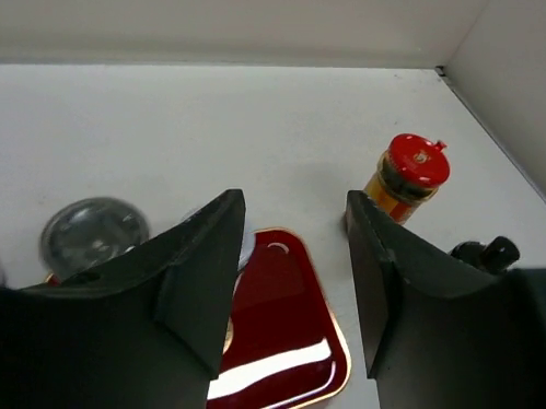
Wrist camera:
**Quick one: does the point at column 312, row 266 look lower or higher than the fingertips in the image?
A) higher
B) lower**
B

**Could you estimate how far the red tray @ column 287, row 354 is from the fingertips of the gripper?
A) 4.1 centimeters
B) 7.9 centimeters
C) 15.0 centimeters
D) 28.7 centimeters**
D

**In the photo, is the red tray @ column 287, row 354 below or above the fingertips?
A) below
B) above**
A

